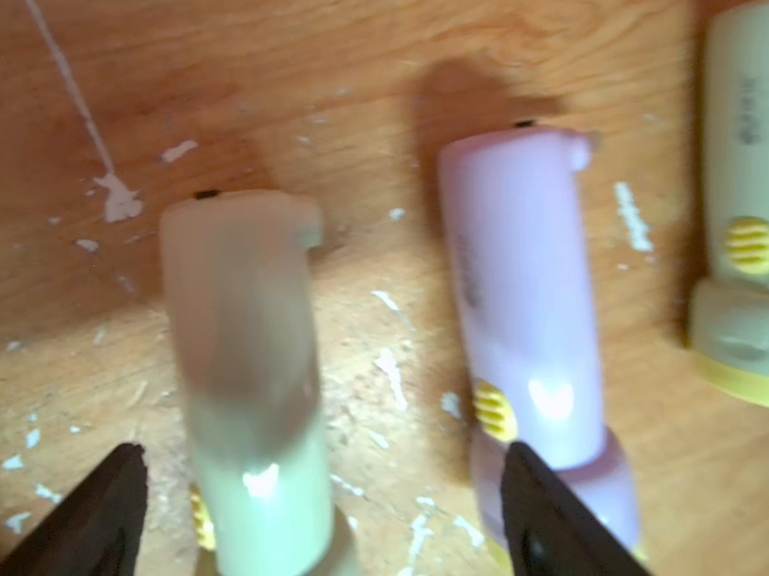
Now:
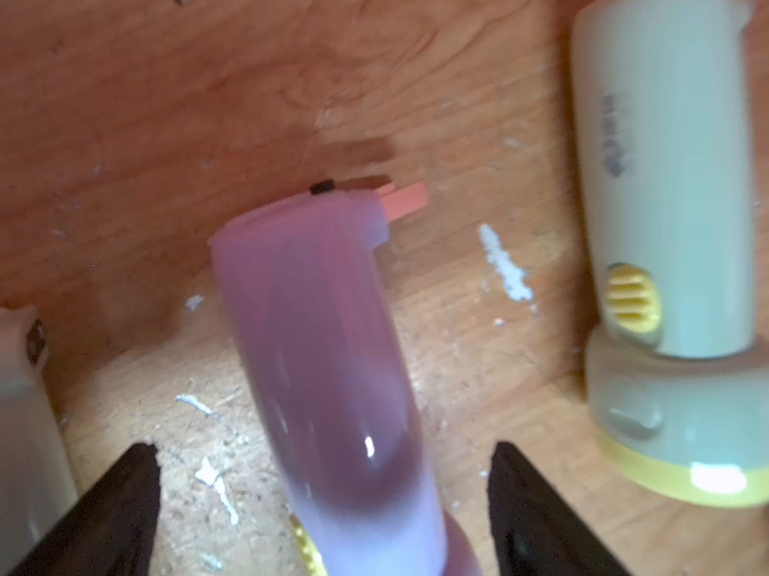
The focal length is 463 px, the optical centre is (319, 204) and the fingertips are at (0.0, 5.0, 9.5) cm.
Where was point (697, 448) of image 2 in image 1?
out of view
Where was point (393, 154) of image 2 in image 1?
[560, 112]
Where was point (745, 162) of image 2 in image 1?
out of view
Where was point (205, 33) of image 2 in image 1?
out of view
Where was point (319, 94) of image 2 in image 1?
[511, 55]
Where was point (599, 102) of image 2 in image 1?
[738, 85]
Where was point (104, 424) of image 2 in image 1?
[315, 307]
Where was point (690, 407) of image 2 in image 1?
out of view
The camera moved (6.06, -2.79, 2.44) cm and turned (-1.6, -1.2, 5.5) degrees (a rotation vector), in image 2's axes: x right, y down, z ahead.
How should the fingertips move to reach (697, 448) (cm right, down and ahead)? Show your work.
In image 1: out of view, so can't triangulate
Estimated depth ≈ 11.4 cm
Right of the camera ≈ 9.3 cm
Down from the camera ≈ 5.7 cm
From the fingertips = (right, down, depth) - fingertips = (9.3, 5.7, 11.4) - (0.0, 5.0, 9.5) = (9.3, 0.7, 1.9) cm
Between the fingers? no
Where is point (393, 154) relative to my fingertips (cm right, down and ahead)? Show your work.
In image 1: (560, 112)
Lens distortion: small
Corrected for the turn = (560, 112) rotated by (1.6, 1.2, -5.5) degrees = (563, 74)
Disparity in x = 563 - 393 = 170 px
Pixels from centre = 563 - 319 = 244 px
Depth = (focal length · move right - pixels from centre · move ahead) / disparity = (463 · 6.06 - 244 · 2.44) / 170 = (2805.78 - 595.36) / 170 = 2210.42 / 170 = 13.0 cm
Right of the camera = (x - centre x) · depth / focal length = (393 - 319) · 13.0 / 463 = 2.1 cm
Down from the camera = (y - centre y) · depth / focal length = (154 - 204) · 13.0 / 463 = -1.4 cm
From the fingertips = (right, down, depth) - fingertips = (2.1, -1.4, 13.0) - (0.0, 5.0, 9.5) = (2.1, -6.4, 3.5) cm
Between the fingers? no
